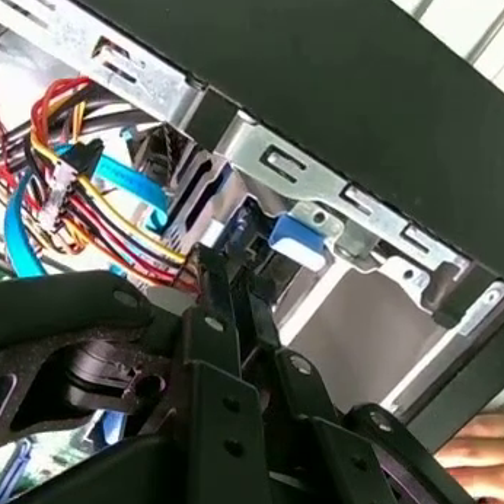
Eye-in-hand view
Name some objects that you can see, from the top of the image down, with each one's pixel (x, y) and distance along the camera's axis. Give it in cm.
- silver metal bracket: [328, 203]; 15.4 cm
- silver metal bracket: [414, 280]; 17.9 cm

